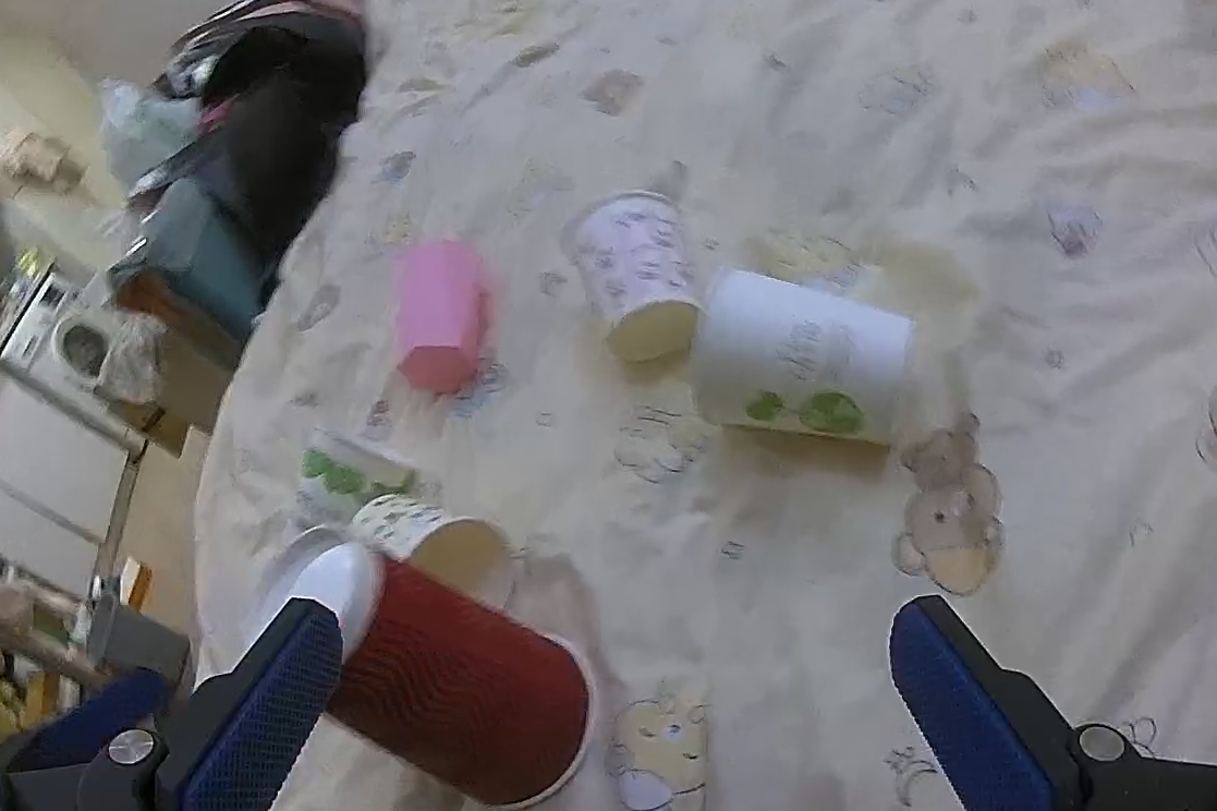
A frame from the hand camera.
Would a 8 cm slot accommodate the pink-patterned cup @ (438, 325) widthwise? yes
distance from camera to the bedsheet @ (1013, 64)? 31.4 cm
